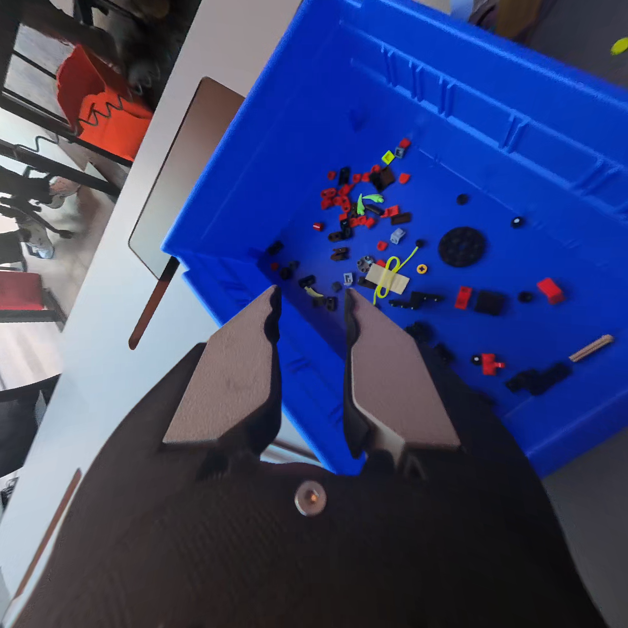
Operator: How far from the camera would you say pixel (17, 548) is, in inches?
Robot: 25 in.
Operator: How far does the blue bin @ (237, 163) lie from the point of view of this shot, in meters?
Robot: 0.20 m.
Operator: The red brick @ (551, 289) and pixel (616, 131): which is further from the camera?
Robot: The red brick @ (551, 289).
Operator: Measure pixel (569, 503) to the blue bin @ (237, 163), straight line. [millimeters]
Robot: 346 mm.
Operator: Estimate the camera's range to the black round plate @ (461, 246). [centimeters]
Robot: 21 cm.
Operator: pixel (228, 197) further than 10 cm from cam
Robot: Yes.
